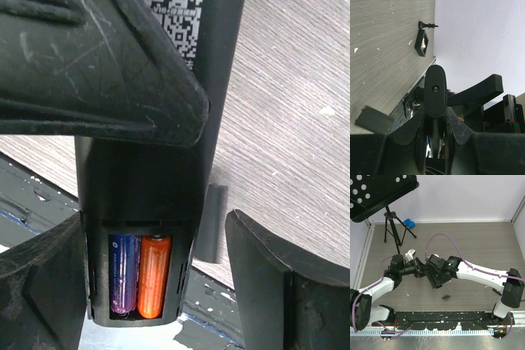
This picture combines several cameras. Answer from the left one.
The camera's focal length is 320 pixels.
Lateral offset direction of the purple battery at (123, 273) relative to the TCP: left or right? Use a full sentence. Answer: The side of the gripper that the purple battery at (123, 273) is on is the left.
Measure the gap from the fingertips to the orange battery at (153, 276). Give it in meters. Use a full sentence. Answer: The separation between the fingertips and the orange battery at (153, 276) measures 0.046 m.
